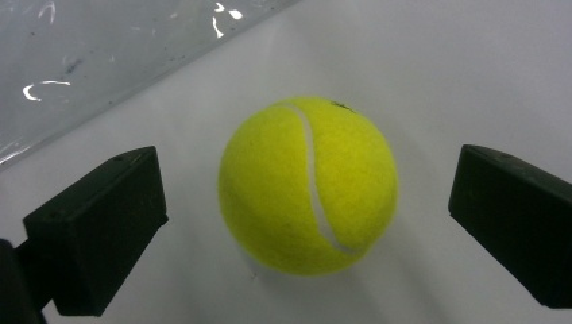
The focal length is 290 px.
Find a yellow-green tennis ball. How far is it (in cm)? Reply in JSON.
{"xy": [308, 174], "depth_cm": 8.6}
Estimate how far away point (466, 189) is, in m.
0.09
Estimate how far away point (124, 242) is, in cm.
7.0
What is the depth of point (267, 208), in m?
0.09
